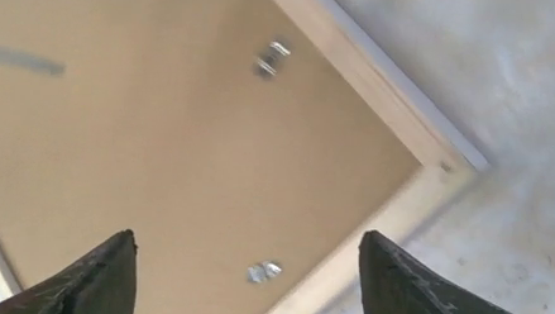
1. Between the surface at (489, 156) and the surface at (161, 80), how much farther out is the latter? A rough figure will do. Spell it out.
Nine centimetres.
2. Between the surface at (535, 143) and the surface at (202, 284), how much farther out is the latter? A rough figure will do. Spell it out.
Nine centimetres.
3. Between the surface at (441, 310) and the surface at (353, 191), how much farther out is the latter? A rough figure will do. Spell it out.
Sixteen centimetres.
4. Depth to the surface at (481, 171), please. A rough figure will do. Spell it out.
Twenty-three centimetres.
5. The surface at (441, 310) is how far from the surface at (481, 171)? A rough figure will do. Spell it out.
Fifteen centimetres.
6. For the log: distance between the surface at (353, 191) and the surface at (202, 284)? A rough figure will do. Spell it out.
Eleven centimetres.
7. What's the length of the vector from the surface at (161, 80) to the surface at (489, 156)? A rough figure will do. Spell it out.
Eighteen centimetres.
